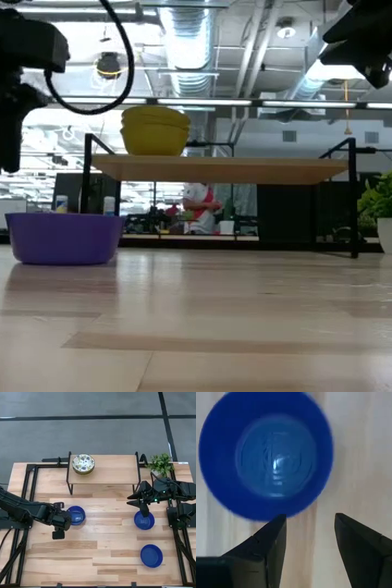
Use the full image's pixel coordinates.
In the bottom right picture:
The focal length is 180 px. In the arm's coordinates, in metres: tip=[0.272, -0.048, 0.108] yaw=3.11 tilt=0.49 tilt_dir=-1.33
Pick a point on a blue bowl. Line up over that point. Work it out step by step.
Blue bowl: at (265, 454)
Where the gripper would land: (317, 518)
Error right in the image ~ -0.054 m
Error up in the image ~ 0.071 m
Image right, in the arm's axes = (cos(yaw), sin(yaw)) = (cos(3.11), sin(3.11)) = (-1.000, 0.032)
Image up, in the arm's axes = (-sin(yaw), cos(yaw)) = (-0.032, -1.000)
Move = error right * image right + error up * image up = -0.054 * (-1.000, 0.032) + 0.071 * (-0.032, -1.000) = (0.052, -0.073) m
New position = tip + move = (0.272, -0.048) + (0.052, -0.073) = (0.324, -0.121) m
Length of the move = sqrt(0.052**2 + (-0.073)**2) = 0.090 m
Lined up to begin with (within 0.02 m)? 0.090 >= 0.02, so no
